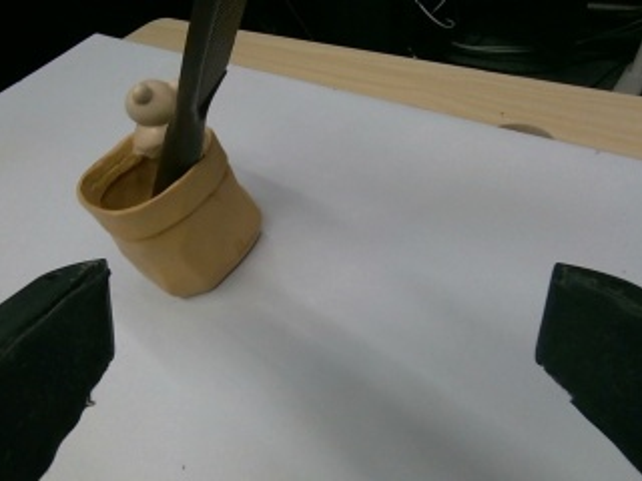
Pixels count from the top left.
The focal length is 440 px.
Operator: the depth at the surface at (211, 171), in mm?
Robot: 217 millimeters or so.
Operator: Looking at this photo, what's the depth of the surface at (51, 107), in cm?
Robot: Close to 45.1 centimeters.
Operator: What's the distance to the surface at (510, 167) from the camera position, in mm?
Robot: Looks like 283 millimeters.
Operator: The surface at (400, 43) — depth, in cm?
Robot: Around 139.2 centimeters.
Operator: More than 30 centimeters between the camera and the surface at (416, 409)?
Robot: no
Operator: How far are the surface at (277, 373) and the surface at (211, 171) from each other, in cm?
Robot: Straight line: 10.7 centimeters.
